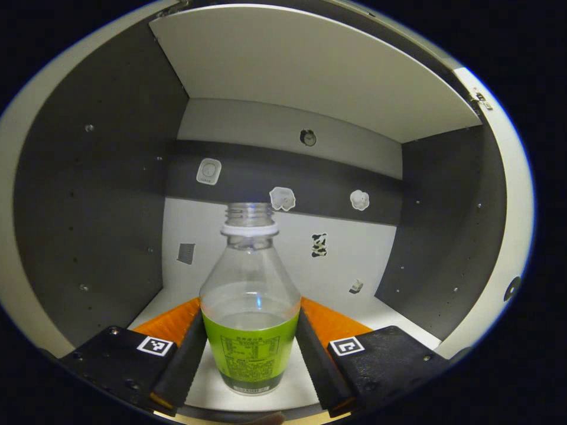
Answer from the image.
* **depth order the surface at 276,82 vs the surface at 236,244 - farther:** the surface at 276,82
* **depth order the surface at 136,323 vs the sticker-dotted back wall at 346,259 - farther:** the sticker-dotted back wall at 346,259
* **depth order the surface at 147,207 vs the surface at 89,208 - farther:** the surface at 147,207
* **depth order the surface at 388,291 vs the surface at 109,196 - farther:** the surface at 388,291
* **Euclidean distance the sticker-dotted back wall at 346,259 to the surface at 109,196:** 39.8 cm
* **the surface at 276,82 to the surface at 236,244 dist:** 28.2 cm
